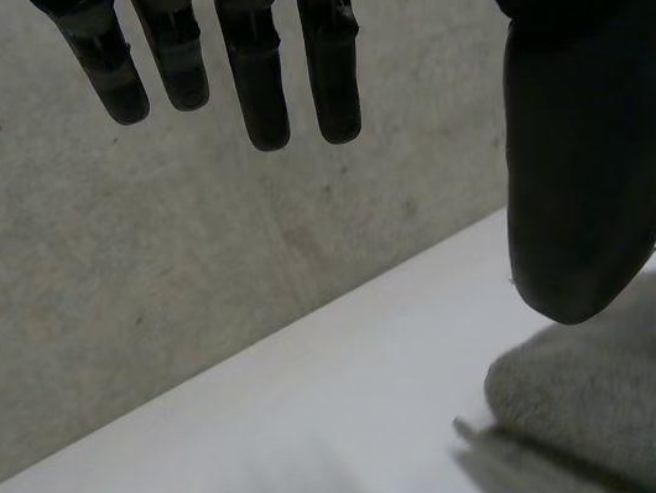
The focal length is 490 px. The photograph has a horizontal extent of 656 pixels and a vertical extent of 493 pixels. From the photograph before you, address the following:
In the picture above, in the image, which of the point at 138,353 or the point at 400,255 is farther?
the point at 400,255

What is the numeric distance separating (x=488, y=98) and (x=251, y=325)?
534mm

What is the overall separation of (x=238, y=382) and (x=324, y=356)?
113 millimetres

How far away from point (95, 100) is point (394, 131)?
0.416m

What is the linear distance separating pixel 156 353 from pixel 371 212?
0.364m

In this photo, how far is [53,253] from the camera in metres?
0.588

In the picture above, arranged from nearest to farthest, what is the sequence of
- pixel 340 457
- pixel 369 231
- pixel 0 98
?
1. pixel 340 457
2. pixel 0 98
3. pixel 369 231

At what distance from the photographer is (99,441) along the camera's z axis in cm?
56.5

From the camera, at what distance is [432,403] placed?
363 mm

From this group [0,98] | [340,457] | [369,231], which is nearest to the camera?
[340,457]

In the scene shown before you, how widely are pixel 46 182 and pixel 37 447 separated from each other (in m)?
0.322

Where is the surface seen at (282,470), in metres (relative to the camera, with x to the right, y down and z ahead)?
(-0.033, 0.165, 0.357)

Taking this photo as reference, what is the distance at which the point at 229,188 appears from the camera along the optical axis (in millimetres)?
661

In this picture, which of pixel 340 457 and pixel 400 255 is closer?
pixel 340 457

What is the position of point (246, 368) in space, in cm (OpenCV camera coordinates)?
(-9.9, 14.9, 59.3)

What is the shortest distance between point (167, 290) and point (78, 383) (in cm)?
15.5

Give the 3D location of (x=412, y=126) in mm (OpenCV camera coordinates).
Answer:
(133, -187, 760)

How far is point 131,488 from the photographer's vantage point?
419 mm

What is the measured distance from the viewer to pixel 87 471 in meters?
0.496

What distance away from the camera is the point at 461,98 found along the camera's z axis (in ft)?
2.591

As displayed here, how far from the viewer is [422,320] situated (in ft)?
1.699

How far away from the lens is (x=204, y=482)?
15.05 inches
